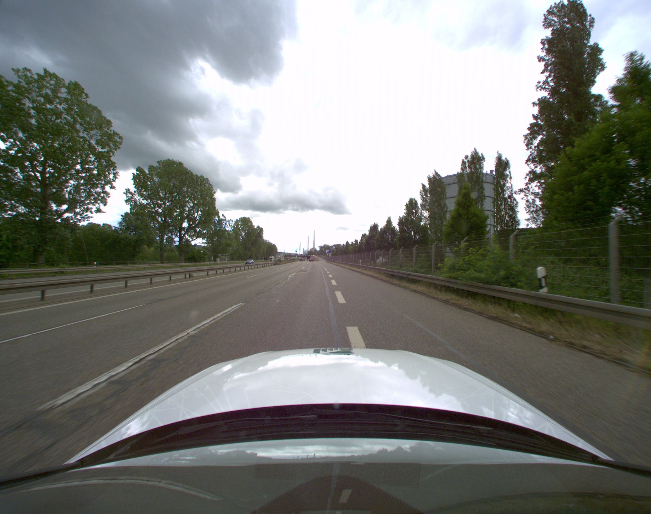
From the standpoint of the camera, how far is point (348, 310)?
23.2 feet

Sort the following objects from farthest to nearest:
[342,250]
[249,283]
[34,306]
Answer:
[342,250]
[249,283]
[34,306]

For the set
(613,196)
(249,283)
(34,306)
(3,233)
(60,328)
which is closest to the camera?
(60,328)

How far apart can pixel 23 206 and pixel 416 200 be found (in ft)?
145

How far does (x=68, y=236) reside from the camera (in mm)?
29669

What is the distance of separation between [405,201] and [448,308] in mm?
17882

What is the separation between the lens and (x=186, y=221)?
206ft

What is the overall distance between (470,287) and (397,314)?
10.2 ft

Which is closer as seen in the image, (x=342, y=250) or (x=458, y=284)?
(x=458, y=284)

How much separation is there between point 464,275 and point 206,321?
294 inches

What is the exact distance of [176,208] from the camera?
53294 millimetres

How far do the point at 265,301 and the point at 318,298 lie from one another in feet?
6.59

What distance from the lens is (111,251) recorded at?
46258mm

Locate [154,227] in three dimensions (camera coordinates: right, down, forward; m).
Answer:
(-37.94, -6.09, 52.68)

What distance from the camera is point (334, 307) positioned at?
7.51m

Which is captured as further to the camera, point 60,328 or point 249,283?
point 249,283

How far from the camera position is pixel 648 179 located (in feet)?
18.6

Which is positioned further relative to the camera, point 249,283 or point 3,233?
point 3,233

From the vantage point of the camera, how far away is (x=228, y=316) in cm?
647

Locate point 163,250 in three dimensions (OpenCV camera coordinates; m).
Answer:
(-36.56, -1.02, 53.55)

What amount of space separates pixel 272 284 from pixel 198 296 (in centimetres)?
483

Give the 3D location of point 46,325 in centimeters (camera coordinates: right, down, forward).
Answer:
(-672, 163, 577)

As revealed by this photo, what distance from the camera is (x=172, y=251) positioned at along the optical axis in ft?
182
